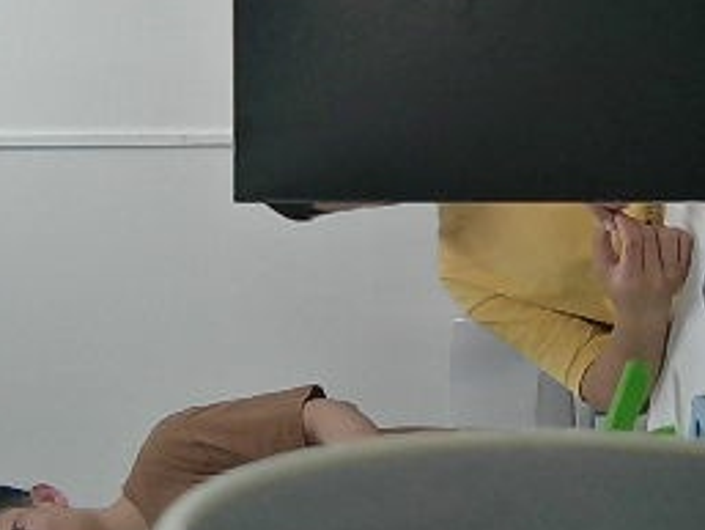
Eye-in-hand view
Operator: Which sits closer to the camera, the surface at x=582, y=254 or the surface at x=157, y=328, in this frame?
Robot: the surface at x=582, y=254
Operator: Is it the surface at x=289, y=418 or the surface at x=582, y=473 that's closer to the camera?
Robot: the surface at x=582, y=473
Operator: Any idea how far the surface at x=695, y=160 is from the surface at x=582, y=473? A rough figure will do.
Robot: around 66 centimetres
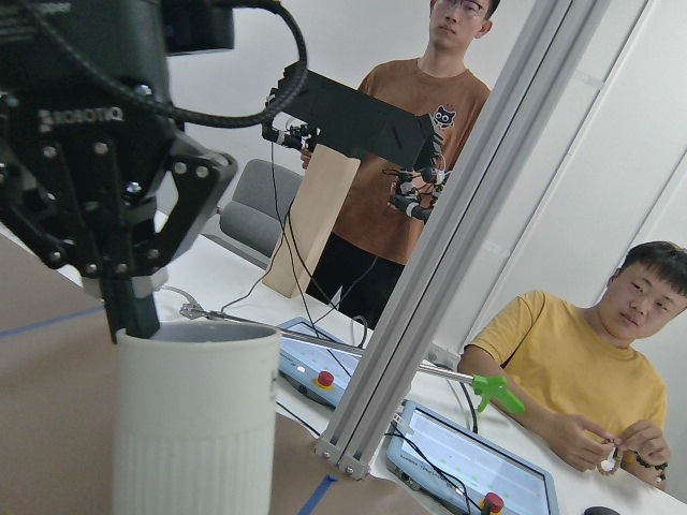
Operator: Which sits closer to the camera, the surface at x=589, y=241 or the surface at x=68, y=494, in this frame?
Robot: the surface at x=68, y=494
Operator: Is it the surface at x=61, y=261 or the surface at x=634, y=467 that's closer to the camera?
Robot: the surface at x=61, y=261
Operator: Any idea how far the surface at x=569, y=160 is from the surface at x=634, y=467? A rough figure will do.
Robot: around 144 centimetres
